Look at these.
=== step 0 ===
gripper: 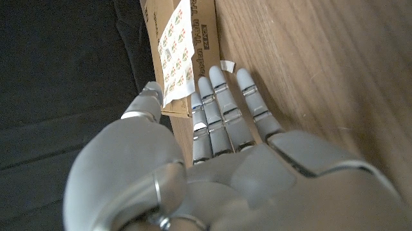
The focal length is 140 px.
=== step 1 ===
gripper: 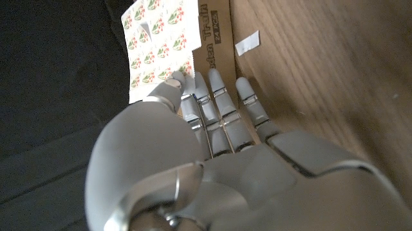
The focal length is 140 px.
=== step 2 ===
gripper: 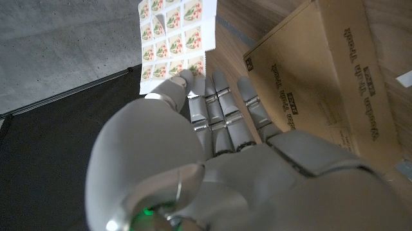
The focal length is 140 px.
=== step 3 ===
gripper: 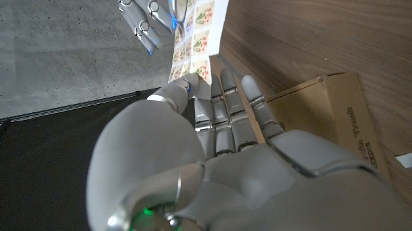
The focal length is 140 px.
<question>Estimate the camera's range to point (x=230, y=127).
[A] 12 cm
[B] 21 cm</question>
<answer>A</answer>
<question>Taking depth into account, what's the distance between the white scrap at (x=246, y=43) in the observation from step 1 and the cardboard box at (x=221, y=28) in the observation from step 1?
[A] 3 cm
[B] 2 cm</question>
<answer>A</answer>
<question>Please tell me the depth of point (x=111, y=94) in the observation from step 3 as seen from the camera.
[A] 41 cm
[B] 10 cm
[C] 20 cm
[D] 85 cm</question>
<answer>D</answer>
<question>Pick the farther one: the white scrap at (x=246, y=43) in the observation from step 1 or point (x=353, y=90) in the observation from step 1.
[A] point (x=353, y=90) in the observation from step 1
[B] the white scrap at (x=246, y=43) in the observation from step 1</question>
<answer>B</answer>
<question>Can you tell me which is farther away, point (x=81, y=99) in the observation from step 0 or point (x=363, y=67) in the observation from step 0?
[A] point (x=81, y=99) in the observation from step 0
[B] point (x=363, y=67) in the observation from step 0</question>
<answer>A</answer>
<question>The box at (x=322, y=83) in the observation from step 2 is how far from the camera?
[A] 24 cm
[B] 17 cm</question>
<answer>B</answer>
